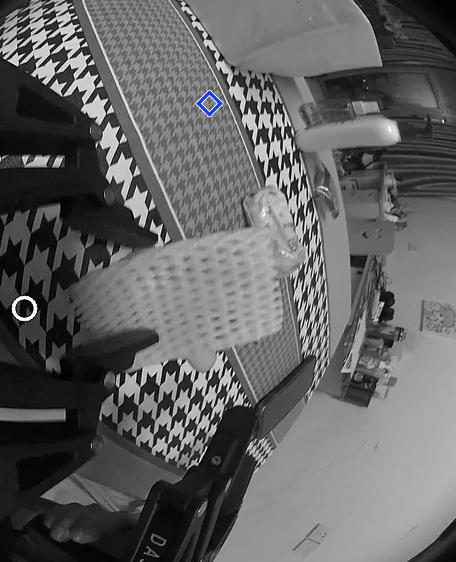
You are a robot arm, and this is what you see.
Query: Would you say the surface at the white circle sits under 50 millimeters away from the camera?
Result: no
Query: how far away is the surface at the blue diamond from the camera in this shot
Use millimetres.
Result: 150
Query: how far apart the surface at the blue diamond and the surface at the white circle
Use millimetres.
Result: 204
